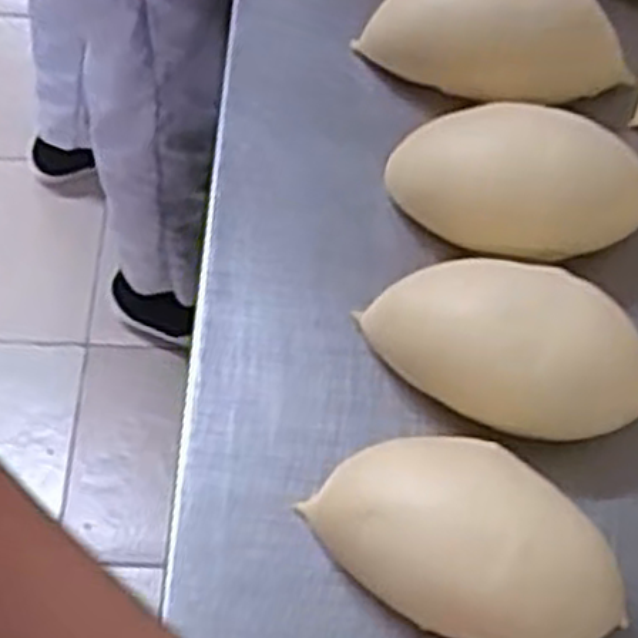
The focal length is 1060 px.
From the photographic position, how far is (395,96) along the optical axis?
57.0cm

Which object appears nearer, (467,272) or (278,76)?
(467,272)

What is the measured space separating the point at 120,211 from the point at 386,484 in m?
0.874

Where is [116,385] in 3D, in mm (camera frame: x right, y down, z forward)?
(-270, 89, 1427)

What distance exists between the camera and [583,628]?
1.281 feet

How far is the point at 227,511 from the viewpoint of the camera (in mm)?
452

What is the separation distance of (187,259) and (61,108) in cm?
33.3

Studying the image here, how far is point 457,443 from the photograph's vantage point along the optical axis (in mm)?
432

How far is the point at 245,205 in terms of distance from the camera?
1.756ft

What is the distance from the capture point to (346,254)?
51.7 cm

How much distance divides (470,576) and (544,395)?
9.5cm

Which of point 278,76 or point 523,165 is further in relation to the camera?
point 278,76

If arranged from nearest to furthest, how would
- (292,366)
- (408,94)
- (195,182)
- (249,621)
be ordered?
(249,621) → (292,366) → (408,94) → (195,182)

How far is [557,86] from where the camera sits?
22.27 inches

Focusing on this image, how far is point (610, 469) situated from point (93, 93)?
746mm

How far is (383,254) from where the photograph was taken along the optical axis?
51.6 centimetres

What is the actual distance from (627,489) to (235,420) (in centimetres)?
17.6

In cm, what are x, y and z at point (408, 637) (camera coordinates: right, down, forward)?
(3.6, 12.9, 42.5)

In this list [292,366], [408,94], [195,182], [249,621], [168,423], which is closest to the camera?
[249,621]

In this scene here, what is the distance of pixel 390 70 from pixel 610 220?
149 millimetres

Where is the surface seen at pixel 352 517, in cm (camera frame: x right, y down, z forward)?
(1.3, 7.6, 40.5)

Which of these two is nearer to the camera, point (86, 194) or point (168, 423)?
point (168, 423)

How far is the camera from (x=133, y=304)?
140.6 centimetres
